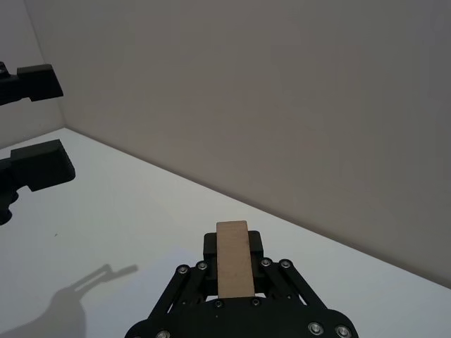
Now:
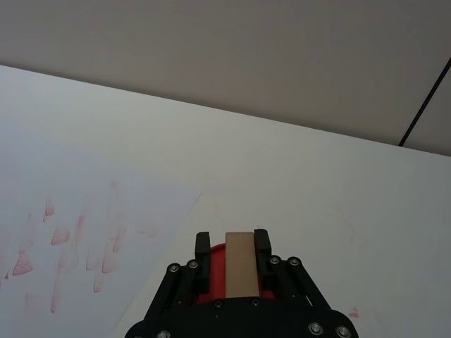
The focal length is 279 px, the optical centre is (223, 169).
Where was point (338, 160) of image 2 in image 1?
out of view
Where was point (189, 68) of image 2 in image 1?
[403, 237]
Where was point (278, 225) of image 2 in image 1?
out of view
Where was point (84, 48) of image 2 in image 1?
[277, 188]
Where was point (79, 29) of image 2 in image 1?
[278, 173]
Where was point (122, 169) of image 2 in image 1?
out of view
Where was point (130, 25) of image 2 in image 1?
[340, 183]
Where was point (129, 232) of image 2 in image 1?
out of view
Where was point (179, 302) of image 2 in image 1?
on the gripper
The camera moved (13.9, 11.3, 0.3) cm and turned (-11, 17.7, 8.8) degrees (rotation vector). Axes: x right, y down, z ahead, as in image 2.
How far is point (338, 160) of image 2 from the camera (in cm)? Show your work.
Same point in image 1: out of view, so can't triangulate
Depth ≈ 29.2 cm
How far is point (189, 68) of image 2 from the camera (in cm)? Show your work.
Same point in image 1: (403, 237)
Lens distortion: small
Corrected for the turn = (403, 237) rotated by (11, -17.7, -8.8) degrees = (300, 159)
Disparity in x = 300 − 189 = 111 px
Pixels from centre = 300 − 223 = 77 px
Depth = (focal length × move right − pixels from centre × move ahead) / disparity = (279 × 13.9 − 77 × 0.3) / 111 = (3878.1 − 23.1) / 111 = 3855 / 111 = 34.7 cm
